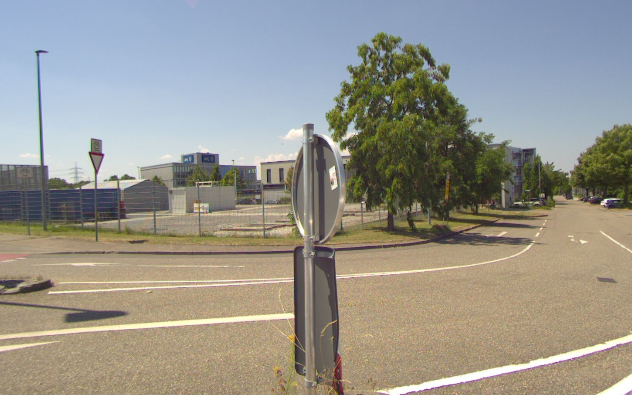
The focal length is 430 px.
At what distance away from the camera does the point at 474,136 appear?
30.9m

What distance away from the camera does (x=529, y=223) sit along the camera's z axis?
95.9 feet

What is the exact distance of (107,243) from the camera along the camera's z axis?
12568 mm

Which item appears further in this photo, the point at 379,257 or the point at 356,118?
the point at 356,118

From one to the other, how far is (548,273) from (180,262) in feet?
26.3

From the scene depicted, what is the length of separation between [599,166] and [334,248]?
63.8 metres

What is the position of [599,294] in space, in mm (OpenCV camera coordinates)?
(4692, 1539, 7345)

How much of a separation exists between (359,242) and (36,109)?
15.0 metres

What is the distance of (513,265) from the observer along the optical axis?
10.3 meters

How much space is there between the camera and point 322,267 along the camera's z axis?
8.81 meters

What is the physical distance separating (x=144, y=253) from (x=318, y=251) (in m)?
4.79

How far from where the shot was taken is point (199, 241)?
13.3 metres

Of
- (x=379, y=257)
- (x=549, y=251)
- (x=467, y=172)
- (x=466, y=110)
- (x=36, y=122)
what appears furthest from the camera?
(x=466, y=110)

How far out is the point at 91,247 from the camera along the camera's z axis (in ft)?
39.3

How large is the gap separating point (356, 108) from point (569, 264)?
36.8ft

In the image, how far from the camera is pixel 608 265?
11.0m

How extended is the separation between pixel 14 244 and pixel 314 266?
965 centimetres

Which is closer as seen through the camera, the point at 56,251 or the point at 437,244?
the point at 56,251

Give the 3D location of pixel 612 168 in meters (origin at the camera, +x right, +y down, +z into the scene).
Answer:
(40.74, -3.86, 61.10)

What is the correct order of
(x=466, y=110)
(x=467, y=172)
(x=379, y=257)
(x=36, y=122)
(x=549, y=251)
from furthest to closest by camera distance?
(x=466, y=110) → (x=467, y=172) → (x=36, y=122) → (x=549, y=251) → (x=379, y=257)

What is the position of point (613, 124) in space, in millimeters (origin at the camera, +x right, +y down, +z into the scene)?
(42527, -10061, 63538)

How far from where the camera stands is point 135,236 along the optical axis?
14.1 m

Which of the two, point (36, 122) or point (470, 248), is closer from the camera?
point (470, 248)
